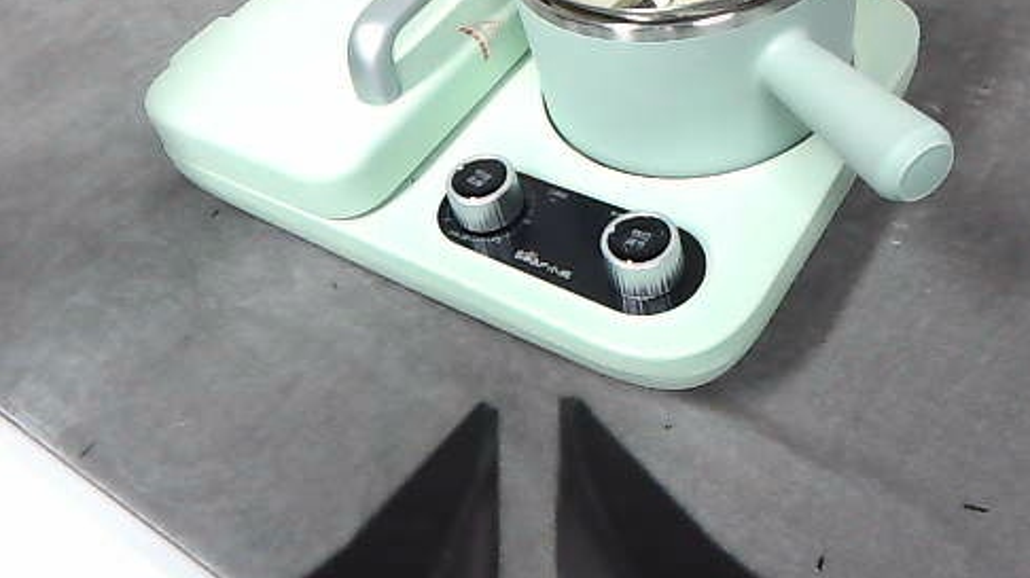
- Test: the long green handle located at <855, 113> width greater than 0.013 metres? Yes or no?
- yes
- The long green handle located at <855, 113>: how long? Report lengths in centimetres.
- 8.7 centimetres
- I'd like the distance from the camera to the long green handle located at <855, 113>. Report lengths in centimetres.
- 35.2 centimetres
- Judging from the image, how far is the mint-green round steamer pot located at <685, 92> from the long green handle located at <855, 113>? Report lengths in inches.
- 2.9 inches
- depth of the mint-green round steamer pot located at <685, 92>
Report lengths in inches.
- 15.7 inches
